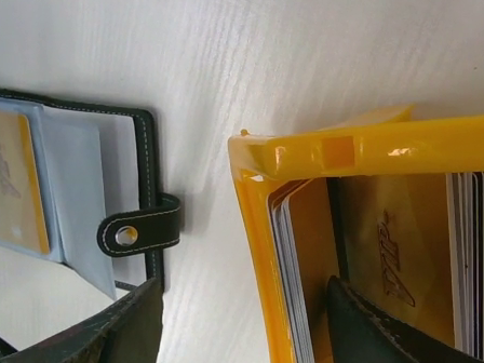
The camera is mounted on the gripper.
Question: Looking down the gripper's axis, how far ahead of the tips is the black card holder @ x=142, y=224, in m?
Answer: Roughly 0.046m.

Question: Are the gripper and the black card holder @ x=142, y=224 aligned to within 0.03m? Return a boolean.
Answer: False

